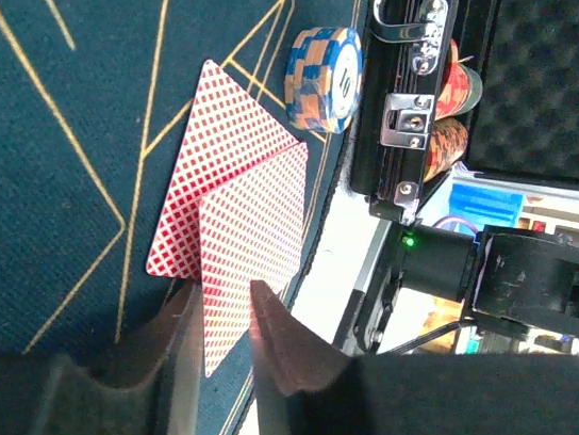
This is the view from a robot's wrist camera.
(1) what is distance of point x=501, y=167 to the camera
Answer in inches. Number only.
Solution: 18.0
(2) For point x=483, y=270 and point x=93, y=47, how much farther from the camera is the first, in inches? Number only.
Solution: 12.3
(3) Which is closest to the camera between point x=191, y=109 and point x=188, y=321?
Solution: point x=188, y=321
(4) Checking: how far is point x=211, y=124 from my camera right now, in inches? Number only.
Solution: 5.3
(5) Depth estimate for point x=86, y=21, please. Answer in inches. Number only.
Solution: 3.5
